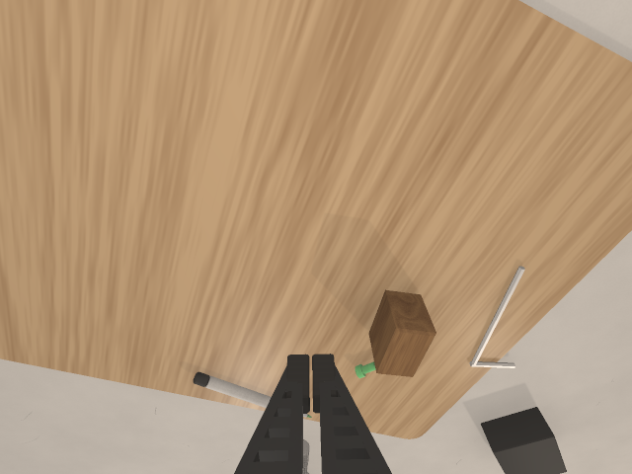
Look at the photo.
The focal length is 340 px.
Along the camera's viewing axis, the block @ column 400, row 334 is 16.3 centimeters out.
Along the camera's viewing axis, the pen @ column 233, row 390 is 22.3 centimeters out.
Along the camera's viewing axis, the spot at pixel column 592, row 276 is 18.9 centimeters out.
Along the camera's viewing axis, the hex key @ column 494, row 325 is 19.9 centimeters out.
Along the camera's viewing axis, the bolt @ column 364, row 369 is 21.5 centimeters out.
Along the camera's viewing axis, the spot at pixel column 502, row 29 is 12.2 centimeters out.
